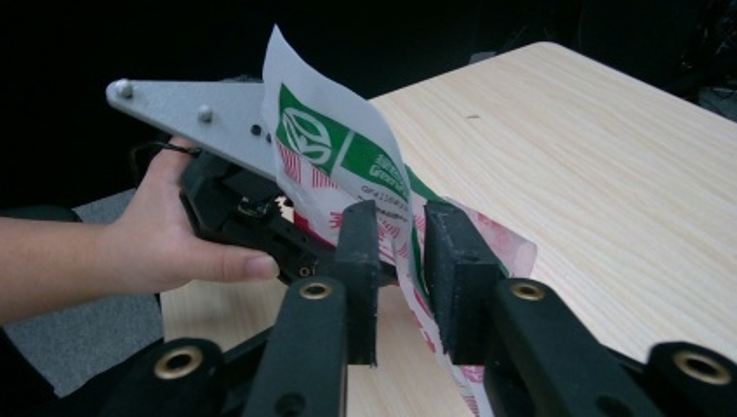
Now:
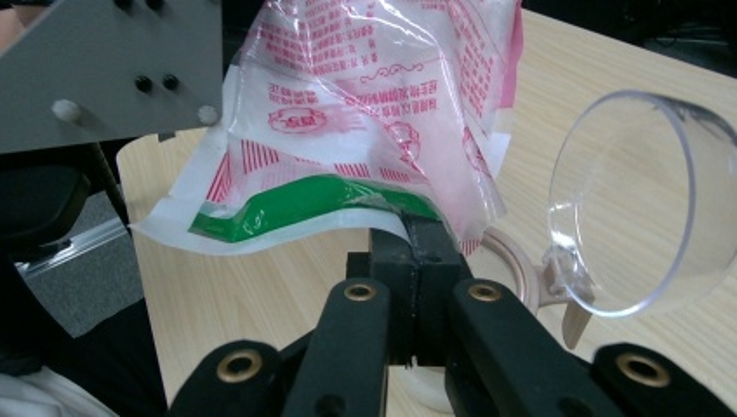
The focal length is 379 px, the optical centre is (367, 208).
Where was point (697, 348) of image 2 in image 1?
out of view
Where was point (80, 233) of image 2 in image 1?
hidden
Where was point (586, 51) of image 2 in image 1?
[679, 123]
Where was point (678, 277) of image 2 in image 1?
out of view
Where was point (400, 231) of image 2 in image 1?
moved
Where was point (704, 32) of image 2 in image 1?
out of view
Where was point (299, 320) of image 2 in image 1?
out of view
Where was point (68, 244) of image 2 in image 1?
hidden
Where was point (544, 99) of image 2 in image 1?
[633, 179]
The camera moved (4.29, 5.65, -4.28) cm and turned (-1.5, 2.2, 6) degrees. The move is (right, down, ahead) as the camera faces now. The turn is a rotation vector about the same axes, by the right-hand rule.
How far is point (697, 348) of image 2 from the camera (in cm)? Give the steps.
Match in image 1: out of view, so can't triangulate
Estimated depth ~ 23.1 cm
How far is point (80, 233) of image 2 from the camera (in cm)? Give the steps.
Match in image 1: hidden, so can't triangulate
Estimated depth ~ 130.2 cm
